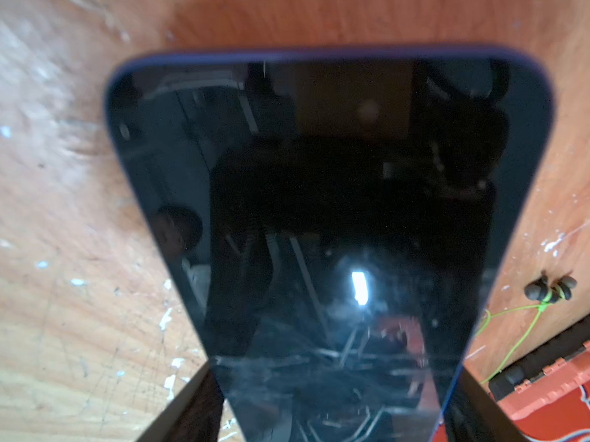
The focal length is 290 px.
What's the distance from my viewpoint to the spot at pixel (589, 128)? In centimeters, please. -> 11.3
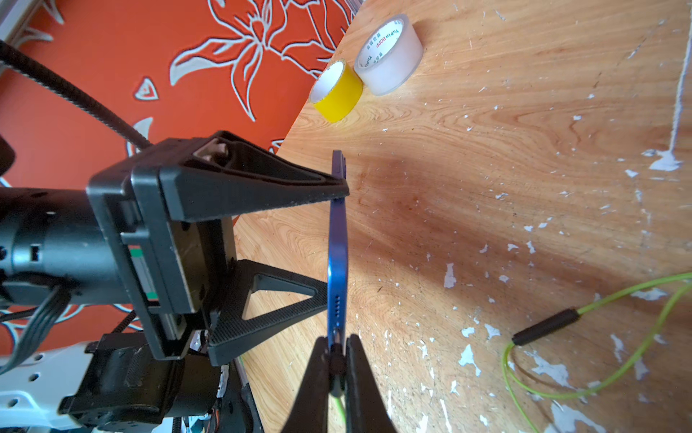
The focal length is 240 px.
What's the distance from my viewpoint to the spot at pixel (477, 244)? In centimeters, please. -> 19.3
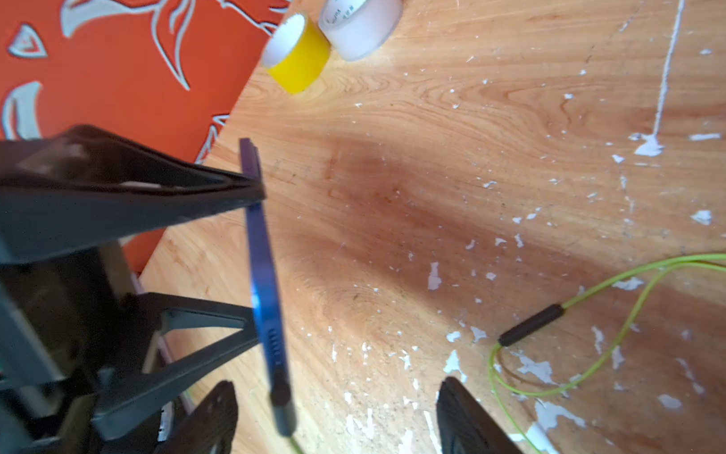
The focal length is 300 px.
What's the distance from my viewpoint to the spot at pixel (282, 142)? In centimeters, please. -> 40.6
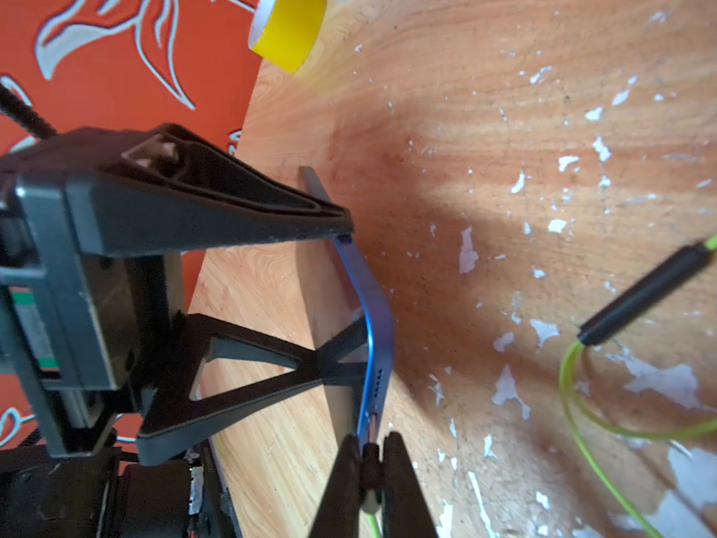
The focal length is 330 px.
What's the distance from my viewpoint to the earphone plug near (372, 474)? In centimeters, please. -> 8.1
